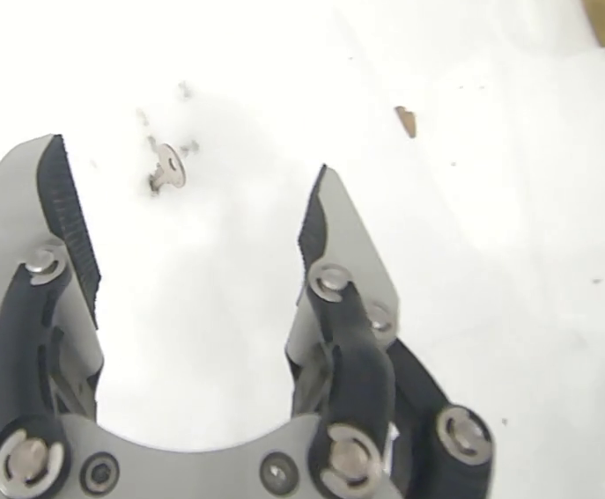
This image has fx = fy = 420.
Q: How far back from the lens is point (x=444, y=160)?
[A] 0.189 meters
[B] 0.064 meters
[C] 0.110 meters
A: [A] 0.189 meters
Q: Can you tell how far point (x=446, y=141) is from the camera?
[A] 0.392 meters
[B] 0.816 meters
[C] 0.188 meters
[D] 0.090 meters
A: [C] 0.188 meters
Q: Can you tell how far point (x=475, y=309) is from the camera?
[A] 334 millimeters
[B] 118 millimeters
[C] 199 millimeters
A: [C] 199 millimeters
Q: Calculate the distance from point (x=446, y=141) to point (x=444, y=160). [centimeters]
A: 0.8 centimeters
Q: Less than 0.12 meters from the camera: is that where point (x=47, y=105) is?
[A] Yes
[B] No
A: [B] No
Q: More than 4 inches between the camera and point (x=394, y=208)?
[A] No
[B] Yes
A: [B] Yes
